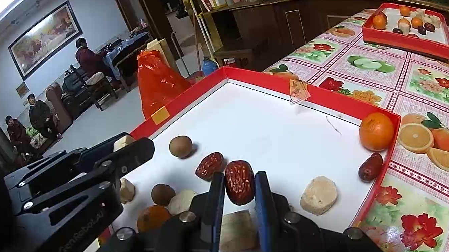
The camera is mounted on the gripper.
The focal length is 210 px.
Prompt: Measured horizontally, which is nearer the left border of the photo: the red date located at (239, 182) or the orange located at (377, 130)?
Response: the red date

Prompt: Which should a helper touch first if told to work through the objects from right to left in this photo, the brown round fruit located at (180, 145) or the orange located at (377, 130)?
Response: the orange

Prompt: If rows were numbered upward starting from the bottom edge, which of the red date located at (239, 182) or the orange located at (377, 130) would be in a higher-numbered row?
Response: the orange

